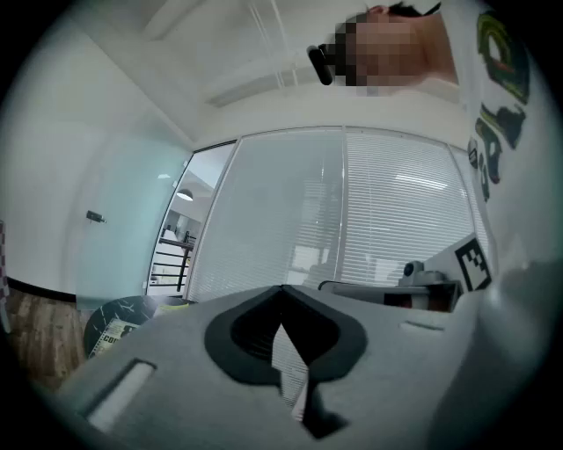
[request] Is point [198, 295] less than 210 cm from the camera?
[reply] Yes
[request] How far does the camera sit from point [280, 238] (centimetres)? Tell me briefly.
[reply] 86.2 cm or so.
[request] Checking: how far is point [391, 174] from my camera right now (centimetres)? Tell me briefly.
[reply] About 76.0 cm.
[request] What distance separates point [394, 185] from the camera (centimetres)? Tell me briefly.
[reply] About 73.4 cm.
